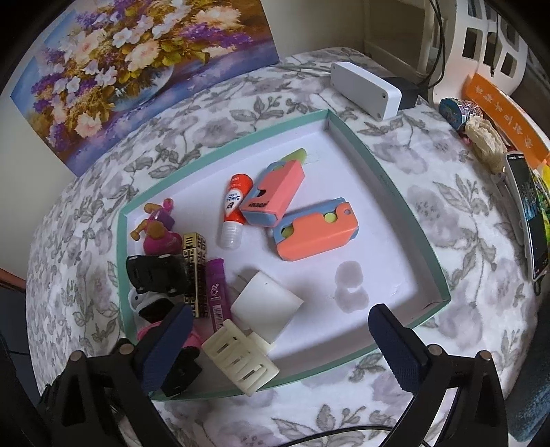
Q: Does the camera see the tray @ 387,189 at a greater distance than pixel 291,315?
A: Yes
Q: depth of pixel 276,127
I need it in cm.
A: 21.1 centimeters
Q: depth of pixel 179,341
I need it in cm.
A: 8.7 centimeters
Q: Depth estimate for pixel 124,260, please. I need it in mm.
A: 205 millimeters
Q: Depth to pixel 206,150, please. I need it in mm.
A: 257 millimeters
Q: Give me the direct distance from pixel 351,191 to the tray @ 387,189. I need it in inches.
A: 1.5 inches
